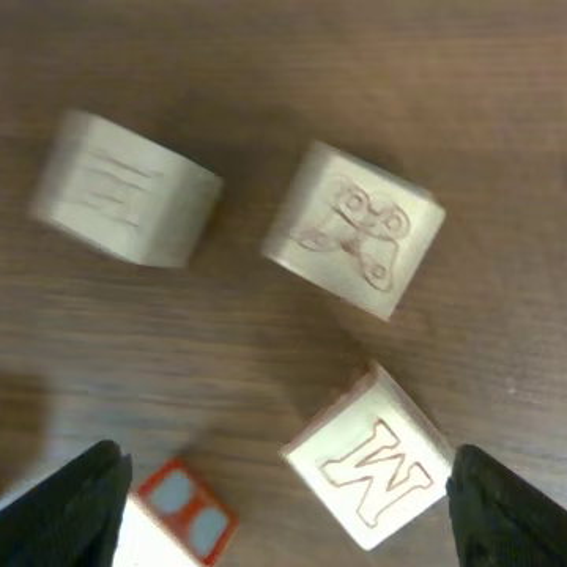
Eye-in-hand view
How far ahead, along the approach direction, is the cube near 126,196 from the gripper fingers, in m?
I'd say 0.05 m.

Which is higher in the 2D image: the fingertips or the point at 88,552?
The fingertips are higher in the 2D image.

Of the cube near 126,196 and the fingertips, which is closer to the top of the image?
The cube near 126,196 is nearer the top of the image than the fingertips.

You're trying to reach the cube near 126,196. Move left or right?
Left, judging by the image.

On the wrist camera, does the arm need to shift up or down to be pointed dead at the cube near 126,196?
Looks like up.

